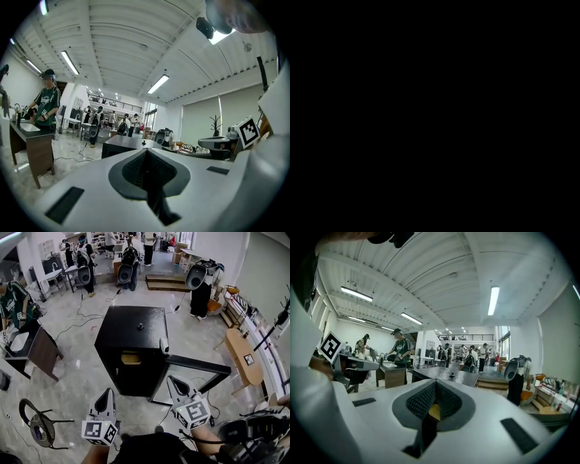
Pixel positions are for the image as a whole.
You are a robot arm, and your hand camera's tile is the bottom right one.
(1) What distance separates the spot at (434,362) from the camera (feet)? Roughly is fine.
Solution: 12
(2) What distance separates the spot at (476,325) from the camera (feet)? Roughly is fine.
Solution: 9
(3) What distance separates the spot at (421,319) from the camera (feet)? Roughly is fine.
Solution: 11
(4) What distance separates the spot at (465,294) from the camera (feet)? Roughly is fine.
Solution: 5
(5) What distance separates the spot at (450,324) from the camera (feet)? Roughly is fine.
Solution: 12
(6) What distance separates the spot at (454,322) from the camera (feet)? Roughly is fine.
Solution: 11
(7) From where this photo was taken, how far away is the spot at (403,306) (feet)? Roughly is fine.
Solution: 8
